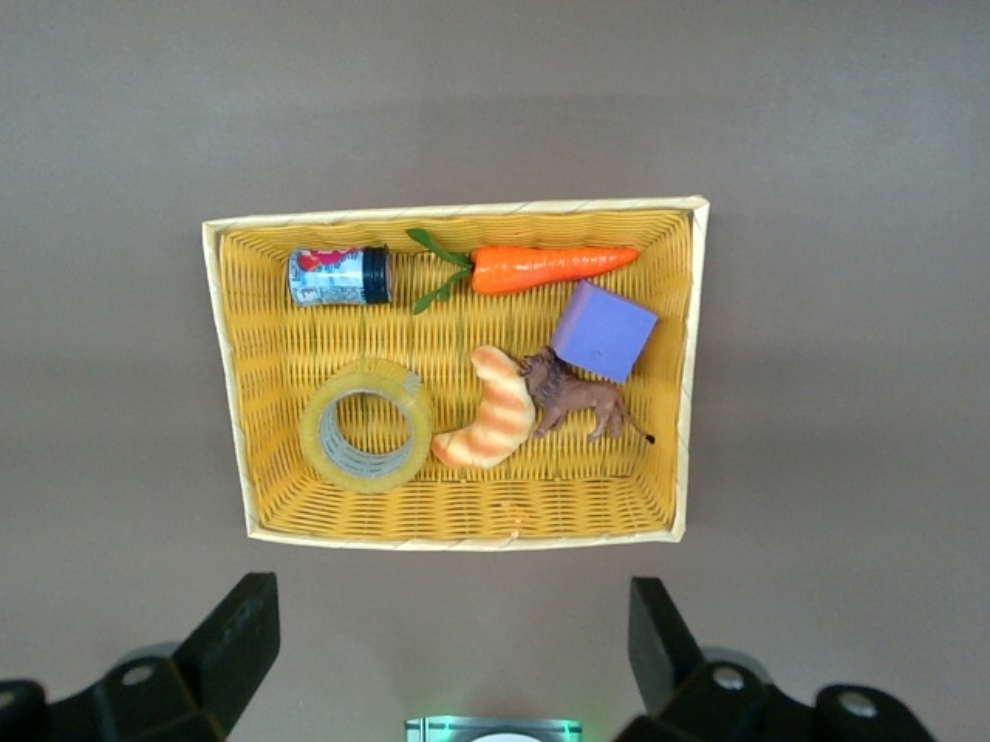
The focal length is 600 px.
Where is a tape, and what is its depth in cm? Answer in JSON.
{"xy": [356, 470], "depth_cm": 53.3}
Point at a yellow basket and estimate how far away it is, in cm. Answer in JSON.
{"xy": [568, 490], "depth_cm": 56.6}
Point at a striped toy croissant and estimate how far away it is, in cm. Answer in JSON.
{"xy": [483, 444], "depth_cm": 53.7}
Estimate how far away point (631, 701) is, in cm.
64.1
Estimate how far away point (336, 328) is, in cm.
54.3
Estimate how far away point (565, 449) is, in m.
0.568
